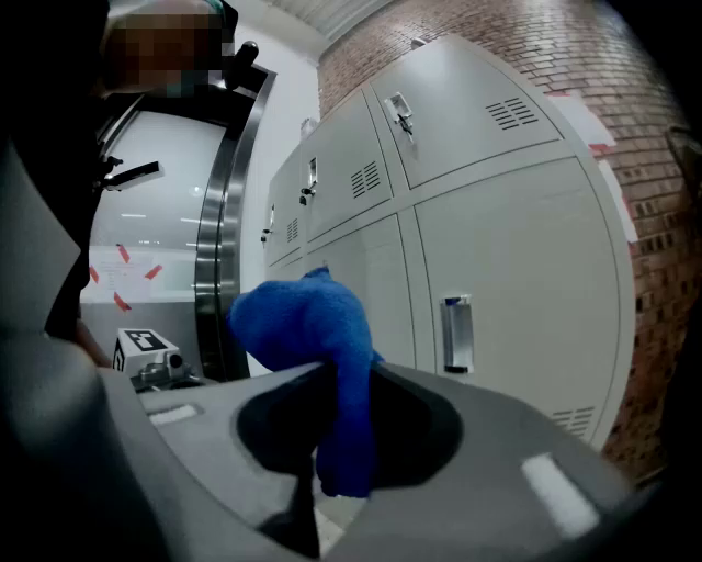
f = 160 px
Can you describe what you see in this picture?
My gripper holds a soft blue fabric item in front of pale grey metal lockers, with a brick-patterned wall on the right and a person partly visible on the left.
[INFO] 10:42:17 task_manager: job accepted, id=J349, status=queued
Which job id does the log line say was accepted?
The accepted job id is J349.
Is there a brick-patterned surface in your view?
Yes, on the right.
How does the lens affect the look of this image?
It is a wide-angle, fisheye-like view with curved lines and dark corners.
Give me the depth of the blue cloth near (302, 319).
9.7 centimetres
